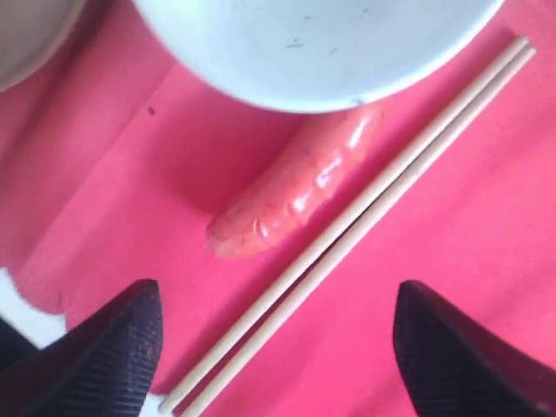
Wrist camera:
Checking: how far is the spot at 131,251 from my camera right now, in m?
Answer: approximately 0.213 m
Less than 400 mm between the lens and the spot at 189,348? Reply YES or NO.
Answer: YES
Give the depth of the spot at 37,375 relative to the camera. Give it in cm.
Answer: approximately 7.1 cm
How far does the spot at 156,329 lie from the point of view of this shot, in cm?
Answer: approximately 11.4 cm
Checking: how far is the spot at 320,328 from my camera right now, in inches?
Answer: approximately 8.2 in
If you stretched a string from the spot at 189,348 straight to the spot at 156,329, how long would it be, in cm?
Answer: approximately 11.5 cm
